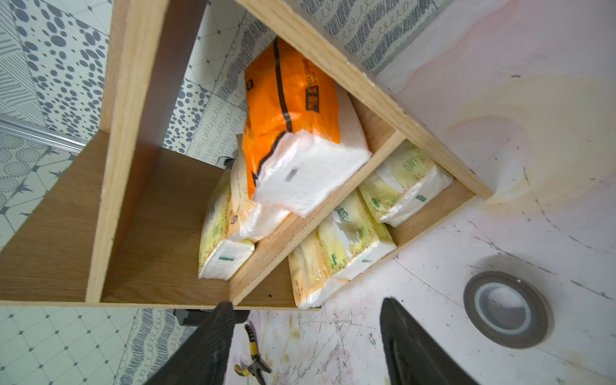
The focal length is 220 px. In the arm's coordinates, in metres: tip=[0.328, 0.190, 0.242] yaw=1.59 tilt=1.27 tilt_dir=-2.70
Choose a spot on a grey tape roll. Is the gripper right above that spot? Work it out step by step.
Grey tape roll: pixel (506, 308)
Spot straight below the gripper: (483, 329)
Error right in the image: about 0.017 m
Error up in the image: about 0.016 m
Image right, in the arm's axes = (cos(yaw), sin(yaw)) = (cos(1.59), sin(1.59)) = (-0.019, 1.000)
Image up, in the arm's axes = (-sin(yaw), cos(yaw)) = (-1.000, -0.019)
Move = error right * image right + error up * image up = 0.017 * (-0.019, 1.000) + 0.016 * (-1.000, -0.019) = (-0.016, 0.017) m
Target = tip + move = (0.328, 0.190) + (-0.016, 0.017) = (0.312, 0.207) m
Length of the move = sqrt((-0.016)^2 + 0.017^2) = 0.023 m
Lined up (within 0.02 m)? 0.023 >= 0.02, so no
